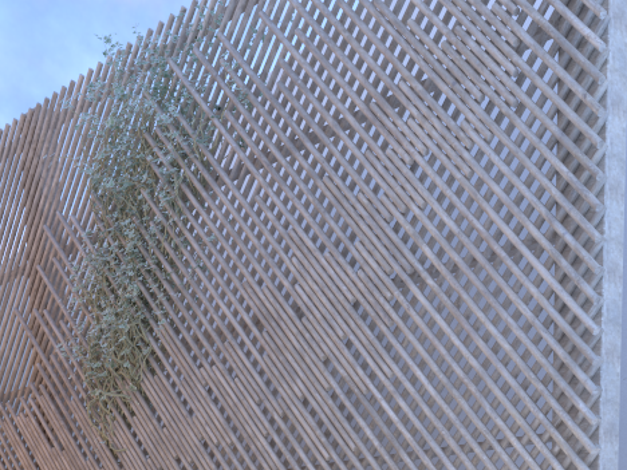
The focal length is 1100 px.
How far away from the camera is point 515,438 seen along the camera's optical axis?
15.4ft

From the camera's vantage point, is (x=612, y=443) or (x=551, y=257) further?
(x=551, y=257)

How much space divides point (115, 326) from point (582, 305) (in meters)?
3.18

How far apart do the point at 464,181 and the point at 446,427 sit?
99cm

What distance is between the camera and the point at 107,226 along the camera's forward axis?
7512 millimetres

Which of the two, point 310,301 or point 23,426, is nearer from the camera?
point 310,301

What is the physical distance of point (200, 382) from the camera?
6.56 metres

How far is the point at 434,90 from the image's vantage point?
573 centimetres

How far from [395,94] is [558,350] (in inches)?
60.2

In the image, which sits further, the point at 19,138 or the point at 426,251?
the point at 19,138

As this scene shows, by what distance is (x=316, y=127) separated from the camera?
19.9 feet

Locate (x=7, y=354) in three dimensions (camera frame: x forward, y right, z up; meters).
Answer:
(8.53, -2.15, -0.80)

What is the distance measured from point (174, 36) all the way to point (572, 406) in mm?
3449

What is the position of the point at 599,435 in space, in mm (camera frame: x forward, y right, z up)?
(4469, 1111, -688)

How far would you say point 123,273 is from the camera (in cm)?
734

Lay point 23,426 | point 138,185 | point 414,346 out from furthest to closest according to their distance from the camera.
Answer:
point 23,426 > point 138,185 > point 414,346

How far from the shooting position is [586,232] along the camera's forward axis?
4.65m

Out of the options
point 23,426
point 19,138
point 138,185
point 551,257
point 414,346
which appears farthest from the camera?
point 19,138

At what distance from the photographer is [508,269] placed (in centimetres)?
500

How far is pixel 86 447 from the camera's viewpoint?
7422 mm

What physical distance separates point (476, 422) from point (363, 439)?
796 mm

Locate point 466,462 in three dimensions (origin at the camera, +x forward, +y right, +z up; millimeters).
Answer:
(4867, 631, -867)

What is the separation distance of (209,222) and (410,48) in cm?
158
